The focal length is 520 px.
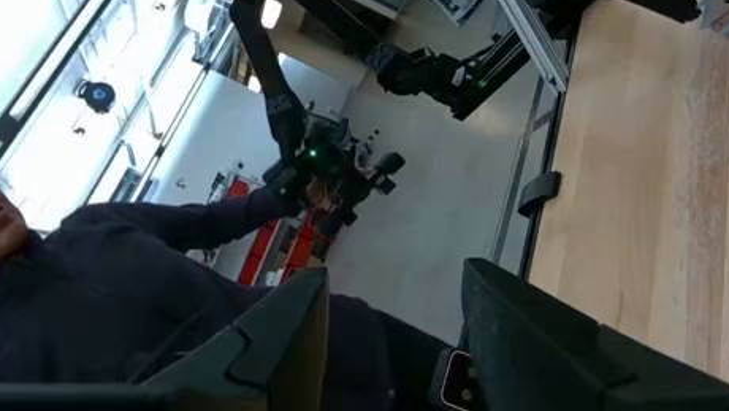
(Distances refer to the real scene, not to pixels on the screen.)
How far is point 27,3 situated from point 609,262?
11.862 ft

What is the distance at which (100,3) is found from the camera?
3.155 metres

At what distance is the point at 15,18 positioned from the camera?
2894 millimetres

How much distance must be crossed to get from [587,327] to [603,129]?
1.369 ft

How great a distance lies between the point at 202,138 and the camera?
4324 mm

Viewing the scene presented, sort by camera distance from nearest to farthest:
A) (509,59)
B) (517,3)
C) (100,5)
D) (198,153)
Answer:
(517,3)
(509,59)
(100,5)
(198,153)

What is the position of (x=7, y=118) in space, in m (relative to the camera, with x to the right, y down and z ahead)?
(-2.171, -0.528, 2.974)

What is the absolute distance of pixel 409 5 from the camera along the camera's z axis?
405.0cm

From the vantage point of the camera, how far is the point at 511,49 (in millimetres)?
690

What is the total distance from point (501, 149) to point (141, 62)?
3031 mm

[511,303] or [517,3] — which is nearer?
[511,303]

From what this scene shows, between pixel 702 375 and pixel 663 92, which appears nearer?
pixel 702 375

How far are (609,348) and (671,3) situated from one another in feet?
1.139

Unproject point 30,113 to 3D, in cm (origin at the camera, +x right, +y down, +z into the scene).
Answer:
(-206.1, -56.7, 303.3)

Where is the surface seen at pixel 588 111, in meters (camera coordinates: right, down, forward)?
(0.207, -0.087, 0.477)

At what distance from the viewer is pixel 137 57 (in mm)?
3973

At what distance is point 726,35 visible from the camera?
13.73 inches

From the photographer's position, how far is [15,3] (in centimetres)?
286.3

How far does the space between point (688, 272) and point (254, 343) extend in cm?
30.9

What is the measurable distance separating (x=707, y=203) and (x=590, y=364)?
0.985ft

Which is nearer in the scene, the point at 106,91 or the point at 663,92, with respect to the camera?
the point at 663,92

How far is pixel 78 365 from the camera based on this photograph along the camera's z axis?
0.566 m

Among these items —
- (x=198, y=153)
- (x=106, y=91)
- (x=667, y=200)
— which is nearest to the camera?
(x=667, y=200)
